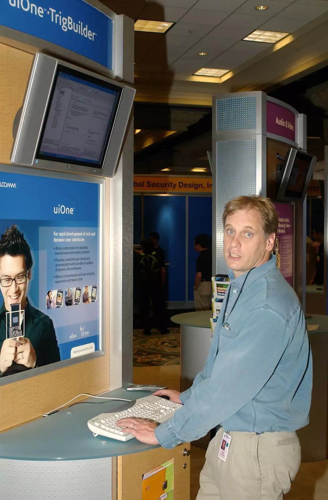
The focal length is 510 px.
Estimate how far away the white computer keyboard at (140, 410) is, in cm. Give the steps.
Edge pixels: (94, 436), (178, 403)
Actual size ≈ 34.8 cm
Apparent size = √((178 − 94)² + (436 − 403)²) = 90 px
Distance from the camera = focal length × actual size / apparent size = 510 × 34.8 / 90 = 197.2 cm
